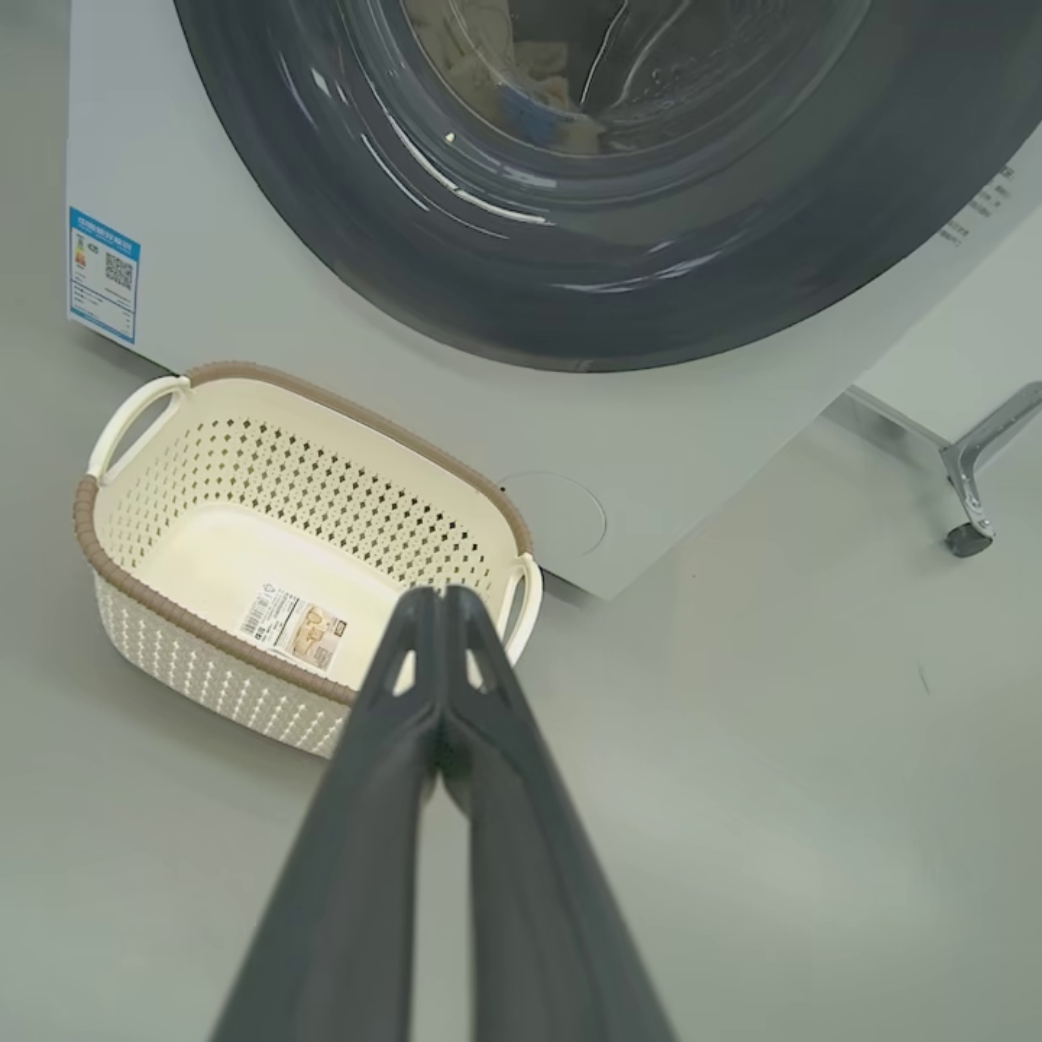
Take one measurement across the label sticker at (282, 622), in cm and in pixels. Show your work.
Physical span: about 7.7 cm
Edges: (250, 607), (337, 647)
Apparent span = sqrt((337 - 250)^2 + (647 - 607)^2) = 96 px
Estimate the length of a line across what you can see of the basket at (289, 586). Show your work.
Physical span: about 24.7 cm
Edges: (225, 715), (374, 416)
Apparent span = sqrt((374 - 225)^2 + (715 - 416)^2) = 334 px
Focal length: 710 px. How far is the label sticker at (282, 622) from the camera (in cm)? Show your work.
Distance = focal length * physical span / apparent span = 710 * 7.7 / 96 = 56.9 cm
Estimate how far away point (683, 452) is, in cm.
55.8
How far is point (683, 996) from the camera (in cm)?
51.0
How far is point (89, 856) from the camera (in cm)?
43.3
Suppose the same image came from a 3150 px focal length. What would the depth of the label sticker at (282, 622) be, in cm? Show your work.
Distance = focal length * physical span / apparent span = 3150 * 7.7 / 96 = 252.7 cm
